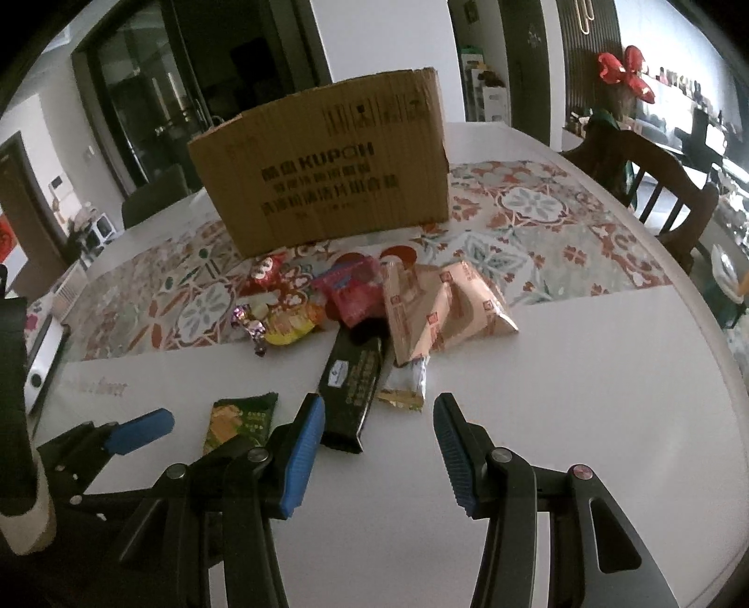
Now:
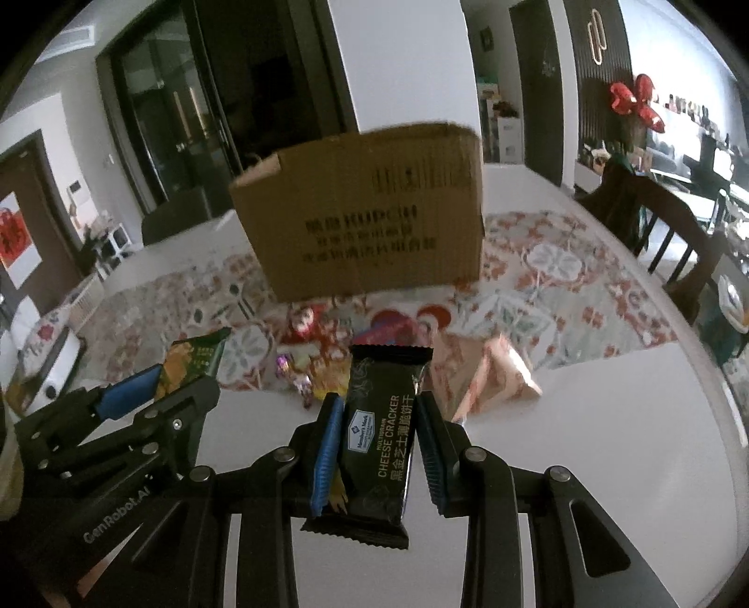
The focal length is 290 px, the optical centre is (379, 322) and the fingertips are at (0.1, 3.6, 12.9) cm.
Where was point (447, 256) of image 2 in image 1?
[411, 194]
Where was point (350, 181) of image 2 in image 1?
[303, 123]
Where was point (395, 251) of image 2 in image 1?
[355, 192]
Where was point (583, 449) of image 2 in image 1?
[570, 392]
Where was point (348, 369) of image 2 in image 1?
[302, 313]
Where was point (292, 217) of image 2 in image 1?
[248, 166]
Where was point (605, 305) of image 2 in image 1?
[588, 245]
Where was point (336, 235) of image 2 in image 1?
[292, 179]
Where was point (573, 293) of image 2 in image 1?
[553, 232]
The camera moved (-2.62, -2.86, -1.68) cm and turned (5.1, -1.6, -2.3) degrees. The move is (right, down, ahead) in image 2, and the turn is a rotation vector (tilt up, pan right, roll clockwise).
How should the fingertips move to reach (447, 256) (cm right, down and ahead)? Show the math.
Same point in image 1: (411, 194)
Lens distortion: too large to triangulate
Depth by eye ≈ 26.9 cm
Right of the camera ≈ 6.6 cm
Down from the camera ≈ -6.3 cm
From the fingertips = (right, down, depth) - fingertips = (6.6, -6.3, 26.9) - (0.1, 3.6, 12.9) = (6.5, -9.9, 14.0) cm
Would the fingertips close on that exact spot? no
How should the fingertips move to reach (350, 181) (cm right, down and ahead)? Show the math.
Same point in image 1: (303, 123)
Lens distortion: too large to triangulate
Depth by eye ≈ 21.9 cm
Right of the camera ≈ -2.3 cm
Down from the camera ≈ -11.7 cm
From the fingertips = (right, down, depth) - fingertips = (-2.3, -11.7, 21.9) - (0.1, 3.6, 12.9) = (-2.4, -15.3, 9.0) cm
Would the fingertips close on that exact spot? no
